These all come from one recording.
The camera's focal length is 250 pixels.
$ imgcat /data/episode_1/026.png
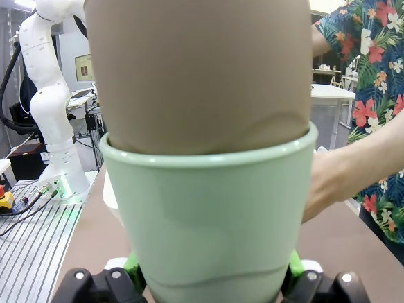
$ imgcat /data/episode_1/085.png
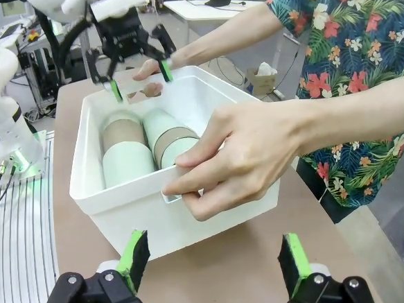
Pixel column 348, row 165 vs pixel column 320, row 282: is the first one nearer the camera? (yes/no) no
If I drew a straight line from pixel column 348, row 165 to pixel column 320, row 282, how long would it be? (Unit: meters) about 0.537 m
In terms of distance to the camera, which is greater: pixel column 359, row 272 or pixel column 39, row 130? pixel column 39, row 130
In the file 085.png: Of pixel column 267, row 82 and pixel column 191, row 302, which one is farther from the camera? pixel column 267, row 82
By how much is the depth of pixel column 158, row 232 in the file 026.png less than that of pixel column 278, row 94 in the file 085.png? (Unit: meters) 2.407 m
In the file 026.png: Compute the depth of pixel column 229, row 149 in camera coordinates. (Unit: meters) about 0.063 m
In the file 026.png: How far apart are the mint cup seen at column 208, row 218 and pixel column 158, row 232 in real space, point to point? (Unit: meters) about 0.017 m
